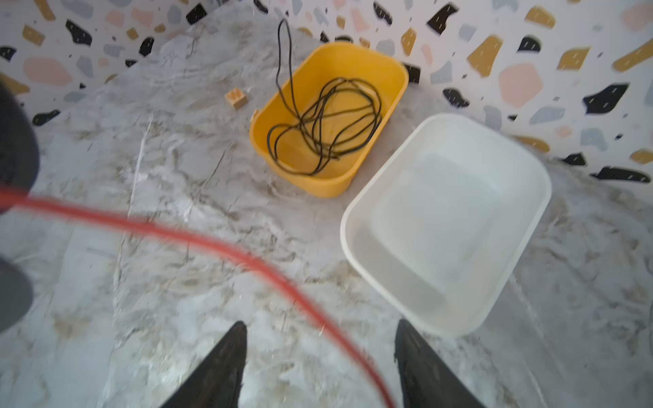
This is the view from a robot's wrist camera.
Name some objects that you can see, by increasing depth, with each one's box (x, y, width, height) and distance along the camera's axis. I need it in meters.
white plastic bin: [340, 114, 211, 223]; 0.311 m
black cable: [267, 19, 115, 157]; 0.396 m
yellow plastic bin: [250, 42, 158, 156]; 0.400 m
small wooden cube: [225, 88, 23, 21]; 0.417 m

